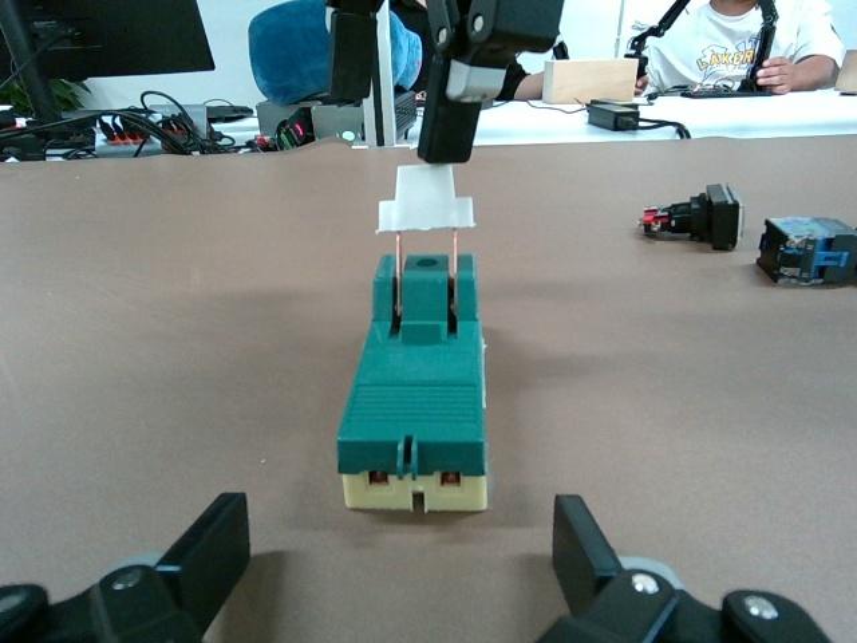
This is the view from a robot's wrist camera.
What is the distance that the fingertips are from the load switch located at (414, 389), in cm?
I'd put it at 4.3 cm.

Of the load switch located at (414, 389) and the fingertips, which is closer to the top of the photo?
The load switch located at (414, 389) is closer to the top edge than the fingertips.

